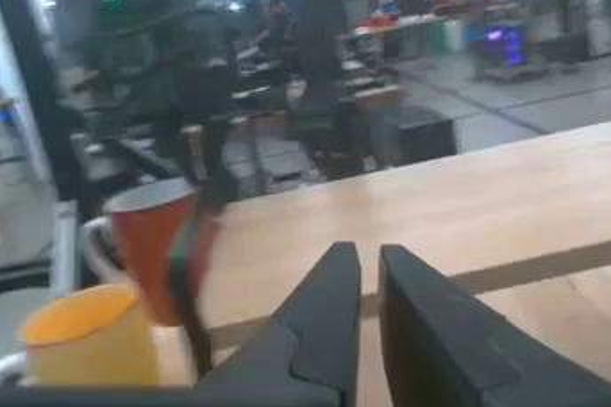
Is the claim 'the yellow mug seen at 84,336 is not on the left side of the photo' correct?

no

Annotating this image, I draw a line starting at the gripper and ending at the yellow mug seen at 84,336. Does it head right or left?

left

